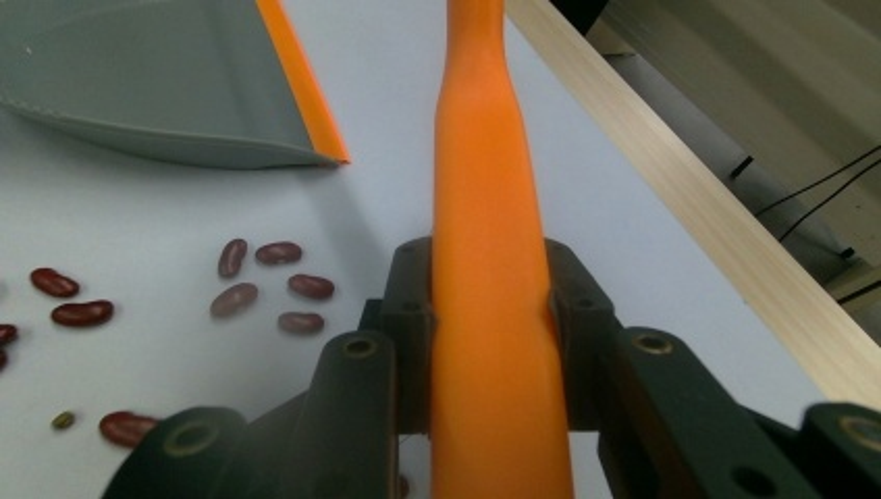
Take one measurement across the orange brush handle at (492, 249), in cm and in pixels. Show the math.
Real size ≈ 2.1 cm
Endpoints: (432, 252), (542, 248)
Size in the image = sqrt((542 - 432)^2 + (252 - 248)^2) = 110 px
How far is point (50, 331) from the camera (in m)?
0.135
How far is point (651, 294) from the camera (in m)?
0.209
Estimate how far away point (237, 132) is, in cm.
19.4
